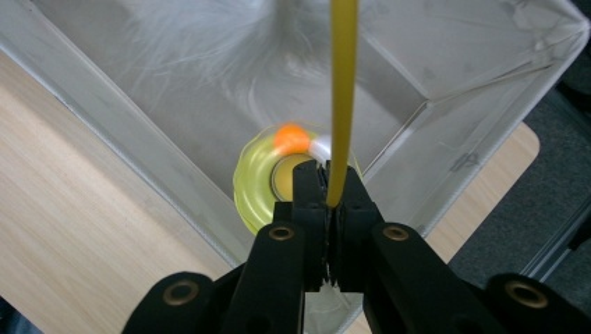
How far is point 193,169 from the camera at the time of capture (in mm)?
366

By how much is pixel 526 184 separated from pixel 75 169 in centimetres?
136.4

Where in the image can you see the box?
[126,139]

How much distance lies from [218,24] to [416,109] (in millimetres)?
275

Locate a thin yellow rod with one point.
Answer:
(342, 84)

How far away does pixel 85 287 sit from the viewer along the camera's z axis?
0.36m

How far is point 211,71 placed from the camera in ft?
1.24

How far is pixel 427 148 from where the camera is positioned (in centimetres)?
29.9

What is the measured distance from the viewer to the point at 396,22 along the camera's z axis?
34.0 cm

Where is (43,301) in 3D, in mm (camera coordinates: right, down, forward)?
(-300, 160, 360)

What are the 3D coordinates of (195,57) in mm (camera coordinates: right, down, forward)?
(-123, -138, 377)

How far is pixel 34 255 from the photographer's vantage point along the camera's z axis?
0.36 m

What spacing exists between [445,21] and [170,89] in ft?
1.03

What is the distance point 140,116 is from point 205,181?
0.12 meters

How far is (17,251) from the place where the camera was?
0.36 metres

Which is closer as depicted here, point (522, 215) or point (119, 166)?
point (119, 166)

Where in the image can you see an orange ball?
[292,138]

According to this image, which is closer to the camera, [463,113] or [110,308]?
[463,113]

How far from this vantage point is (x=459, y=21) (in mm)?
277

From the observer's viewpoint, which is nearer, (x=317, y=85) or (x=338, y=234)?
(x=338, y=234)
